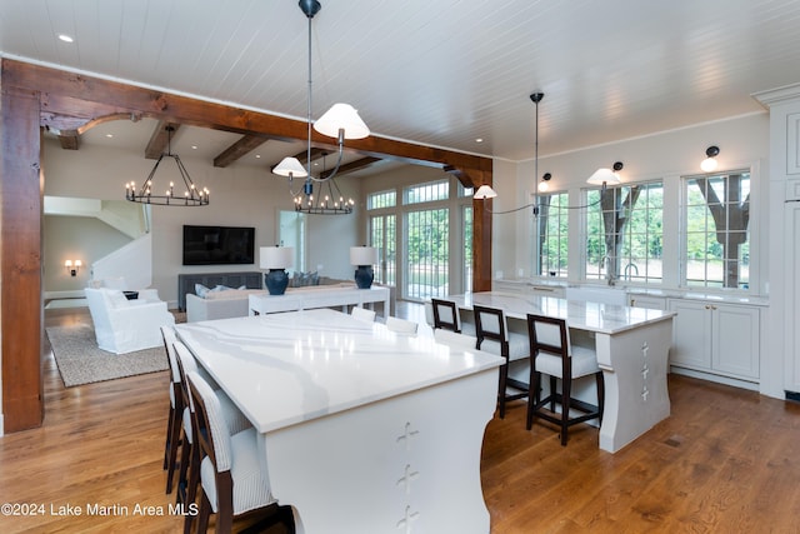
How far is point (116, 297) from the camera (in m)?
5.04
